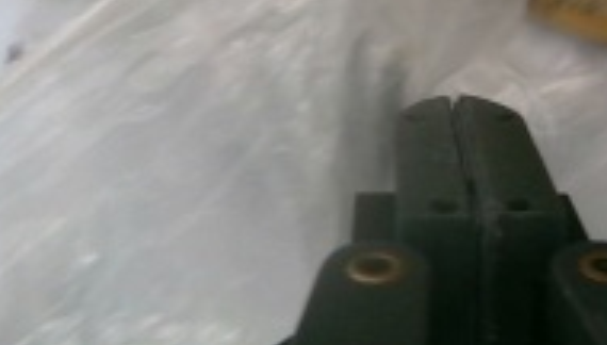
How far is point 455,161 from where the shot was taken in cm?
8.9

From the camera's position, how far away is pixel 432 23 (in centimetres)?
11.3

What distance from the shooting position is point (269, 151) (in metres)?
0.114

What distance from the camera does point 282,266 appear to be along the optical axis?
11.5 centimetres

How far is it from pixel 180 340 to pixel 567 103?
0.256 ft

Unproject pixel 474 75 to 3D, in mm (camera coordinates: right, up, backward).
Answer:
(31, 17, -120)

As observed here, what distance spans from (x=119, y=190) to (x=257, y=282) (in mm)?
28

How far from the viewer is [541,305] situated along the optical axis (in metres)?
0.077

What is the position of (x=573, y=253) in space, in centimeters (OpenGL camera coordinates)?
(2.8, -0.9, -7.1)

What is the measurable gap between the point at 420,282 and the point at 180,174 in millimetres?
61

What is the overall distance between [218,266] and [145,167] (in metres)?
0.021

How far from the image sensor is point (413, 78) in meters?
0.114

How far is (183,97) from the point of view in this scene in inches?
4.68

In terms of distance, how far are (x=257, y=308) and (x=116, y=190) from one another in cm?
3.1

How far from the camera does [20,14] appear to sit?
123 millimetres

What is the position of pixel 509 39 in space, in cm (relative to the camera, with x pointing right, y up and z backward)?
(3.7, 2.4, -11.9)

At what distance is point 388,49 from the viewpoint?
11.1 cm
